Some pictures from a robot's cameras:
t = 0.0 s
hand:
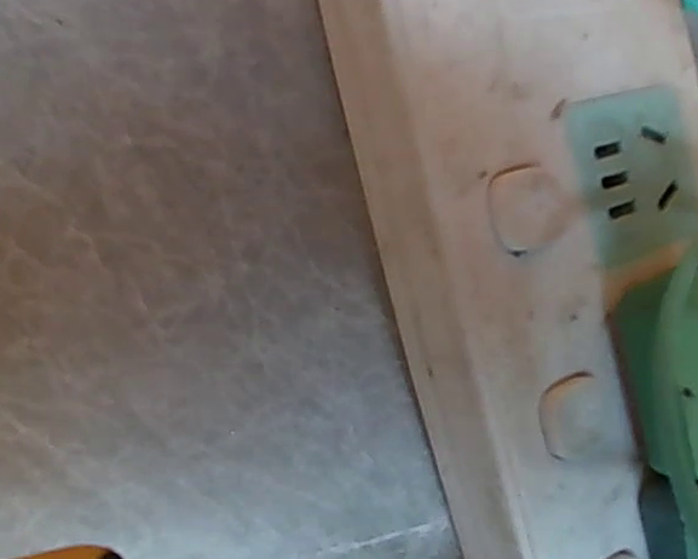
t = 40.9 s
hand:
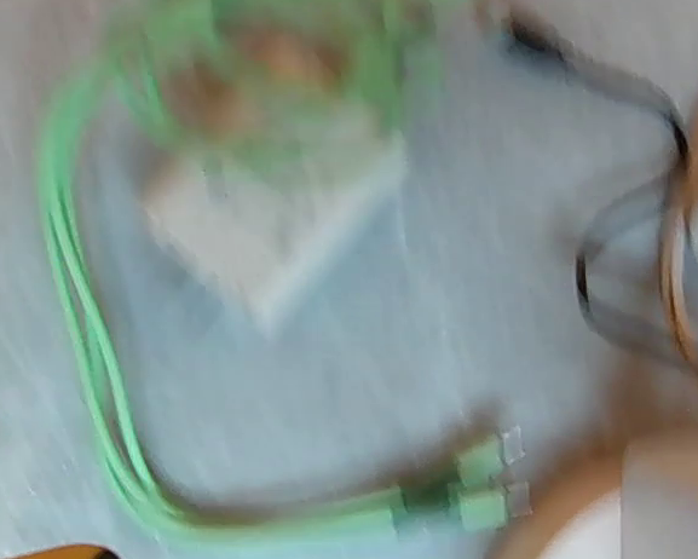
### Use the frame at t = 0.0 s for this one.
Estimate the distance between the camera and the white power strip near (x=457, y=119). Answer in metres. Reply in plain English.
Close to 0.142 m.

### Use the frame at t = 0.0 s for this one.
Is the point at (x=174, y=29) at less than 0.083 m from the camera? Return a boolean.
false

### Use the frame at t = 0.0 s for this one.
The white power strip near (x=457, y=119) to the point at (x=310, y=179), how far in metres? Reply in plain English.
~0.035 m

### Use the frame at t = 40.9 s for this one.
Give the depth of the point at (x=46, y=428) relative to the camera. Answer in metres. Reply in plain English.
Its depth is about 0.221 m.

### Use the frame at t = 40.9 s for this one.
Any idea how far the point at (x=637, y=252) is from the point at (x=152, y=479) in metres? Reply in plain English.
My estimate is 0.164 m.

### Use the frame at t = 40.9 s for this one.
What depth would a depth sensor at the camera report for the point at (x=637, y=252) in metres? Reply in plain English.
0.247 m or so.

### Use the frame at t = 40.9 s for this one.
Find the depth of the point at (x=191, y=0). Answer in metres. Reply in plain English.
Somewhere near 0.217 m.

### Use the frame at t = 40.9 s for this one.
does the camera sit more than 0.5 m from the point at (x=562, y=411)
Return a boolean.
false

